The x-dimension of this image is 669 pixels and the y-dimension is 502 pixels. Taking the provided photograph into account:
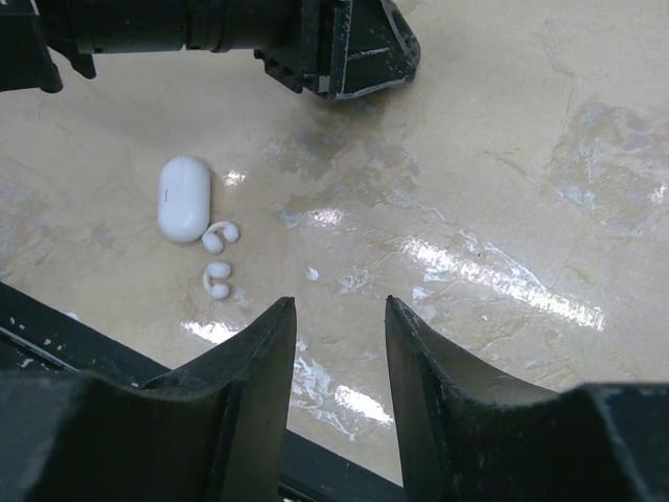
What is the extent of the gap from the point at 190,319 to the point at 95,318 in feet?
0.27

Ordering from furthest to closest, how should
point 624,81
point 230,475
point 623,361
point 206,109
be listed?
point 206,109, point 624,81, point 623,361, point 230,475

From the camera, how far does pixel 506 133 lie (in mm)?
292

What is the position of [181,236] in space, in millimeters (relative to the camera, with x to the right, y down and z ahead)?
(-118, -15, 300)

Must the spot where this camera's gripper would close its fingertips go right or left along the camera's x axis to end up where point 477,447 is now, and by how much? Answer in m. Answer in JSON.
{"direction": "right", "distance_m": 0.019}

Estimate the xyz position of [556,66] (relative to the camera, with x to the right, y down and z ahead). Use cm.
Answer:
(15.4, -13.8, 29.4)

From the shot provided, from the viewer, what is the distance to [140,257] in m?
0.33

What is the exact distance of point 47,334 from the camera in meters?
0.33

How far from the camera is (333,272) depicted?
11.75 inches

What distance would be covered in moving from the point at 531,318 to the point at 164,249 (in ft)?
0.90

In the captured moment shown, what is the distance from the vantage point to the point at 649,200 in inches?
10.60

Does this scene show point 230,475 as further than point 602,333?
No

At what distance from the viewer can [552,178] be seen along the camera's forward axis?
0.926 feet

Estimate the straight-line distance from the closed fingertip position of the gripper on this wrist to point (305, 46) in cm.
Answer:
14.8

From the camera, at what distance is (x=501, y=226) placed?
28.3cm

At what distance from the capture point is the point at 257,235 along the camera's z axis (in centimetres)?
31.3

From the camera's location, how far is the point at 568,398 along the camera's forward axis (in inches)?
1.34

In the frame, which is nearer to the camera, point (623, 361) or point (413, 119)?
point (623, 361)

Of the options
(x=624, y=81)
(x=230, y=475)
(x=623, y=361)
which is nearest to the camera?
(x=230, y=475)

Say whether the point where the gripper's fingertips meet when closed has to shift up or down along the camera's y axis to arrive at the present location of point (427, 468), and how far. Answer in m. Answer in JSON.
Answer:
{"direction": "down", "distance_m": 0.020}

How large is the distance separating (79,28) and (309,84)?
110 millimetres

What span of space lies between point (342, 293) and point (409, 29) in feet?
0.62

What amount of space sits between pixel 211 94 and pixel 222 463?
0.34m

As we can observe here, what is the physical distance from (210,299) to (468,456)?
0.922 ft

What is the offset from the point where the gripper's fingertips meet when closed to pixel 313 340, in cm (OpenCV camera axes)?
(-2.0, 4.1, 14.4)

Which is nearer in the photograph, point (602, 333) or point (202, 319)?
point (602, 333)

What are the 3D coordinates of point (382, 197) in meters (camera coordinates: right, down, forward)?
(0.029, -0.044, 0.301)
